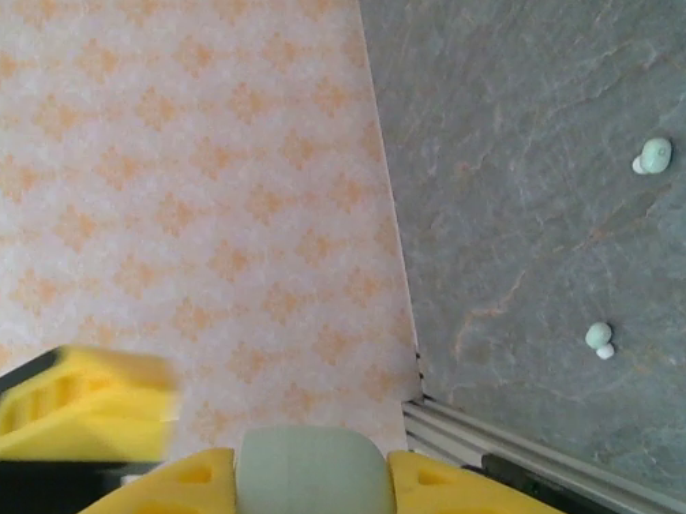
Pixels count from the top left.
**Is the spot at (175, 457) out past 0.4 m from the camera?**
yes

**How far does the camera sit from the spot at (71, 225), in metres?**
0.67

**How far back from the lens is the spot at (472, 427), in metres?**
0.62

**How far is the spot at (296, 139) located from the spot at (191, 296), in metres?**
0.27

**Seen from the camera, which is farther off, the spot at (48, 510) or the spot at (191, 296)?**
spot at (191, 296)

